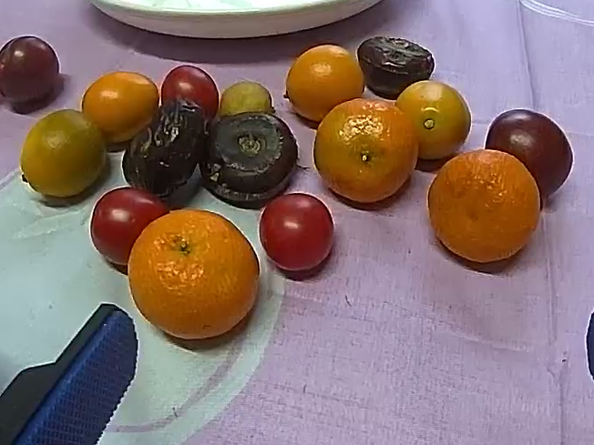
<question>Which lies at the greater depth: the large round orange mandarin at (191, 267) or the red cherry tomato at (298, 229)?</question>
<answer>the red cherry tomato</answer>
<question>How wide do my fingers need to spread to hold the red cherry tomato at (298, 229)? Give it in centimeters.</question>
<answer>2.8 cm</answer>
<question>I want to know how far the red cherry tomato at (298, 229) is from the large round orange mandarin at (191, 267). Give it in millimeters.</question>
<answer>47 mm</answer>
